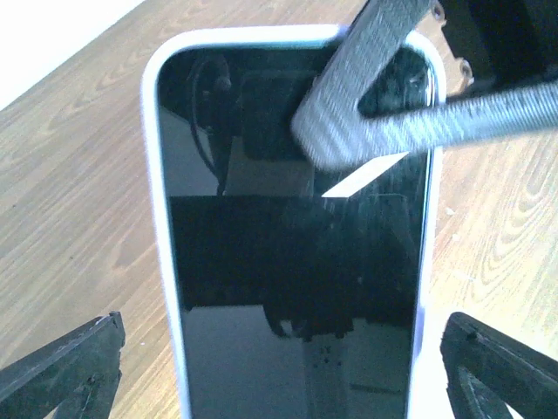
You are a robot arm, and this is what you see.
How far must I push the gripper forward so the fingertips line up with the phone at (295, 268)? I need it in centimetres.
0.7 centimetres
